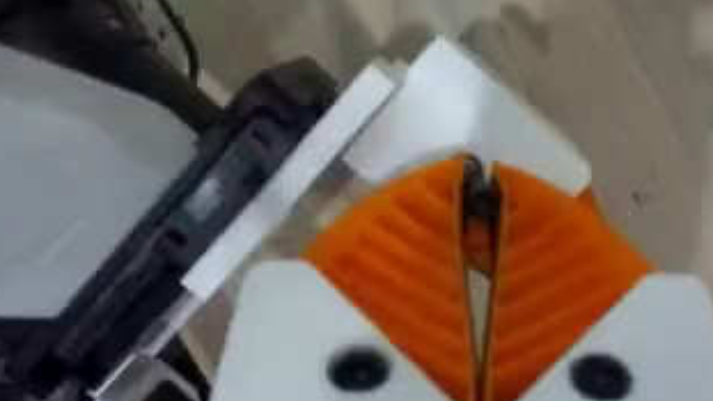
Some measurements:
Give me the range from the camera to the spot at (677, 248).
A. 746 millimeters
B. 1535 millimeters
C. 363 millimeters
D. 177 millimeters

C

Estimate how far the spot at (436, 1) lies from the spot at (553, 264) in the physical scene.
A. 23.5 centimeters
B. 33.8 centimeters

A

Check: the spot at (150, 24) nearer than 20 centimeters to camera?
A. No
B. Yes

A

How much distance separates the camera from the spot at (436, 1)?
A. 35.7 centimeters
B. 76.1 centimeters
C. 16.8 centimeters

A

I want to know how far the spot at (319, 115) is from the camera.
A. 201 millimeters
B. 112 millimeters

A

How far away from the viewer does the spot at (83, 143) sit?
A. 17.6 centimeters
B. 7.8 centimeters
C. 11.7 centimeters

A

